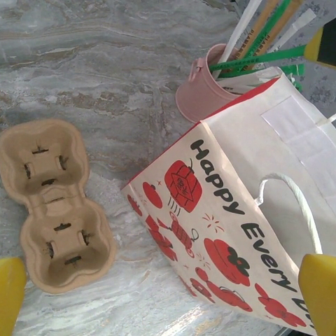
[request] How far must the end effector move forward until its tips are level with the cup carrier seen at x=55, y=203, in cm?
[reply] Approximately 21.4 centimetres
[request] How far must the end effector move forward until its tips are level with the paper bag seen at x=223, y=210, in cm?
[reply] Approximately 12.1 centimetres
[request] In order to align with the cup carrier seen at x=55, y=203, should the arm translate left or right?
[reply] Left
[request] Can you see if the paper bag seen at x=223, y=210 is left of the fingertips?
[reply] No
